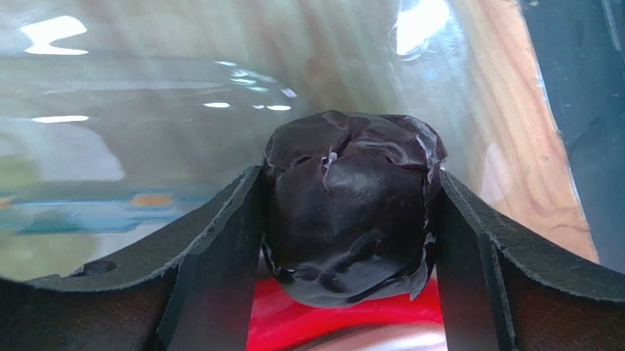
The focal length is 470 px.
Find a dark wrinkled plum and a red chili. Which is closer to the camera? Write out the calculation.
Dark wrinkled plum: pixel (352, 229), depth: about 11.9 cm
Red chili: pixel (320, 321), depth: about 17.2 cm
Compare the depths: 11.9 < 17.2
Answer: dark wrinkled plum
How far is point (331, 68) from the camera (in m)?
0.16
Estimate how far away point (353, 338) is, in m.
0.18
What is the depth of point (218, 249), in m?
0.09
